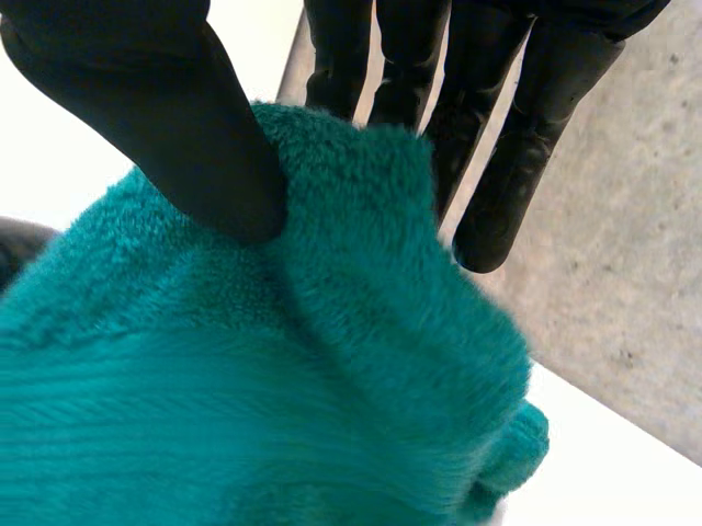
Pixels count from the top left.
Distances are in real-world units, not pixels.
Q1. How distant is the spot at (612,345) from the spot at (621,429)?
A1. 0.105m

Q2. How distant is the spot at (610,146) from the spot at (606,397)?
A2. 0.337m

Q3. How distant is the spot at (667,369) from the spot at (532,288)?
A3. 0.188m

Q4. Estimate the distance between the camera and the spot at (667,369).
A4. 0.538m

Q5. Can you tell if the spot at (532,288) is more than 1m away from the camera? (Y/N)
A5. N

